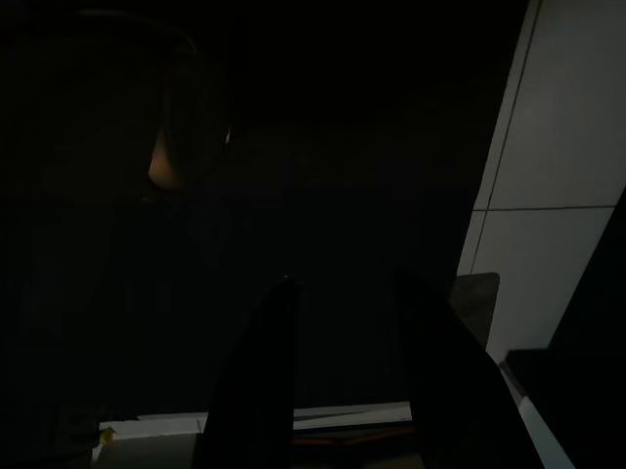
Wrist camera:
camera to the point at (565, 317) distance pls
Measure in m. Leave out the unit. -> 0.910
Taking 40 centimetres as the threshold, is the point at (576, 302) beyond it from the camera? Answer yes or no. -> Yes.
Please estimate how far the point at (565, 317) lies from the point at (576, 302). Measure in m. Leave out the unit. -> 0.045
